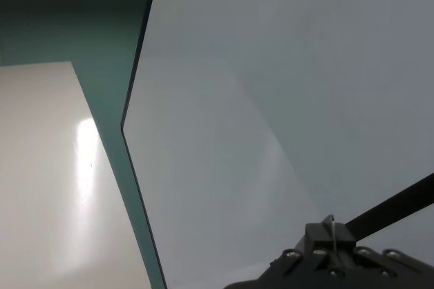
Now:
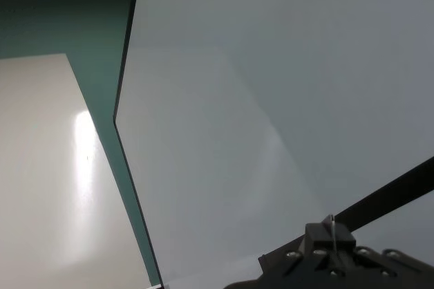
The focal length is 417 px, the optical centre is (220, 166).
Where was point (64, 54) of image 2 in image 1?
[69, 63]
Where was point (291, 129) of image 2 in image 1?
[307, 135]
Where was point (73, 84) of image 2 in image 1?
[78, 91]
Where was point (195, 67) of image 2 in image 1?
[209, 75]
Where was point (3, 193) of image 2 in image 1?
[7, 198]
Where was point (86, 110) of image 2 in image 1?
[90, 117]
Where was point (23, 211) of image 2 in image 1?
[27, 217]
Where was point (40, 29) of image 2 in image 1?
[45, 37]
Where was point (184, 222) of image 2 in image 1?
[192, 227]
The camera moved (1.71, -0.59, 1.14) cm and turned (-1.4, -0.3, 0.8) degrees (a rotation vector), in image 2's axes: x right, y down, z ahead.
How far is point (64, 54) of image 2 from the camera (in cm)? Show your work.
Same point in image 1: (69, 63)
Lens distortion: small
Corrected for the turn = (69, 63) rotated by (1.4, 0.3, -0.8) degrees = (69, 54)
Shift in x = 69 - 64 = 5 px, too small to triangulate
Estimated depth ≈ 169.9 cm
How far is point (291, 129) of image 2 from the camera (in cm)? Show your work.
Same point in image 1: (307, 135)
Lens distortion: small
Corrected for the turn = (307, 135) rotated by (1.4, 0.3, -0.8) degrees = (309, 123)
Shift in x = 309 - 291 = 18 px
Pixels from centre = 309 - 220 = 89 px
Depth = (focal length * move right - pixels from centre * move ahead) / shift = (417 * 1.71 - 89 * 1.14) / 18 = (713.07 - 101.46) / 18 = 611.61 / 18 = 34.0 cm
